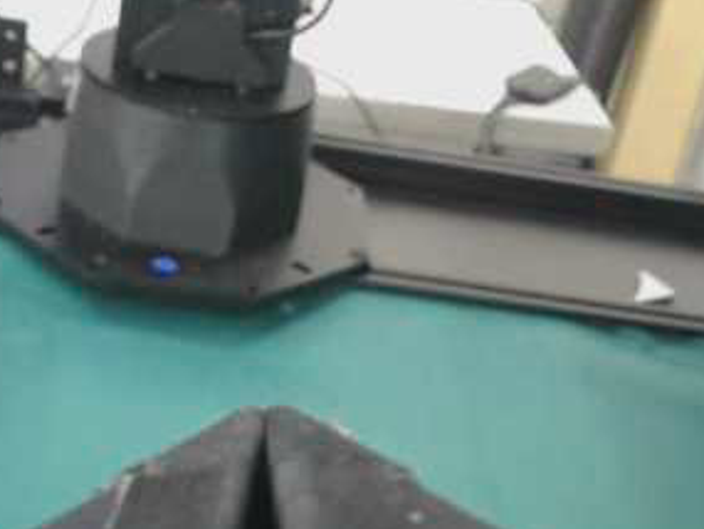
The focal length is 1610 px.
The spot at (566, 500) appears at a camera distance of 64 centimeters.
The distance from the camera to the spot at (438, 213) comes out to 88 centimeters.
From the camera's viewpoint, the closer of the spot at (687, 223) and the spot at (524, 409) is the spot at (524, 409).
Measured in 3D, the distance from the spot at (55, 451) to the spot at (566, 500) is 20 centimeters.
